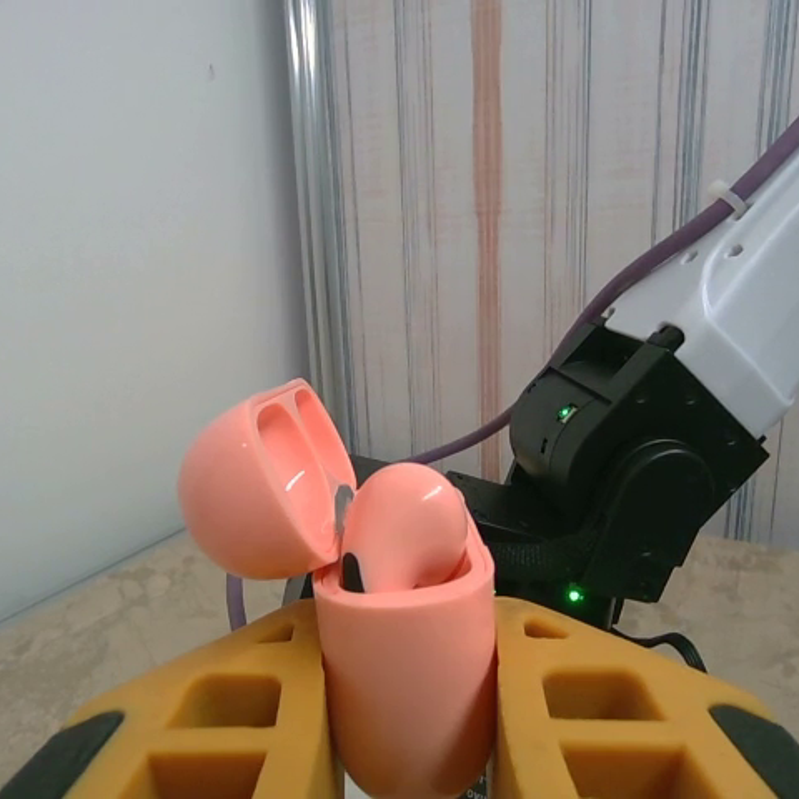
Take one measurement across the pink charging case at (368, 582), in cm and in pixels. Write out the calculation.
True span ≈ 4.7 cm
Edge pixels: (248, 400), (486, 761)
Apparent span = sqrt((486 - 248)^2 + (761 - 400)^2) = 432 px
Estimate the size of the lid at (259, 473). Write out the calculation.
True span ≈ 2.1 cm
Edge pixels: (229, 412), (307, 570)
Apparent span = sqrt((307 - 229)^2 + (570 - 412)^2) = 176 px
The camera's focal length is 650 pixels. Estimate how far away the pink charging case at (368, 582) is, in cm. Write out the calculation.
Depth = focal length * true span / apparent span = 650 * 4.7 / 432 = 7.1 cm
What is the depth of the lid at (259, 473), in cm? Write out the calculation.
Depth = focal length * true span / apparent span = 650 * 2.1 / 176 = 7.8 cm
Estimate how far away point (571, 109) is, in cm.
71.3
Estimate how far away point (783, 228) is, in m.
0.217
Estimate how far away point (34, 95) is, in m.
0.626
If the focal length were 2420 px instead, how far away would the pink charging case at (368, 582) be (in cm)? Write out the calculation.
Depth = focal length * true span / apparent span = 2420 * 4.7 / 432 = 26.3 cm
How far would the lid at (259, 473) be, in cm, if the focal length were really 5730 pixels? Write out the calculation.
Depth = focal length * true span / apparent span = 5730 * 2.1 / 176 = 68.4 cm
